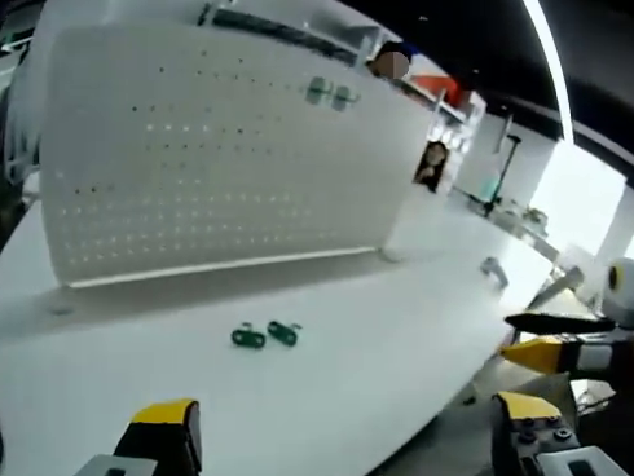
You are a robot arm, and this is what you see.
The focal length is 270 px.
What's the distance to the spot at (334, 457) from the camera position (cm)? About 21.1 cm.
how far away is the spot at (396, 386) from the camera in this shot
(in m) About 0.314 m.
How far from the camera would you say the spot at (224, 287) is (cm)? About 41.2 cm.
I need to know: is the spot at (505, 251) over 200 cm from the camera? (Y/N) N.
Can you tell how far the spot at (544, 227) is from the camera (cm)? About 273.4 cm.
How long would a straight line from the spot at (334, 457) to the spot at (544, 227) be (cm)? About 392.1 cm.
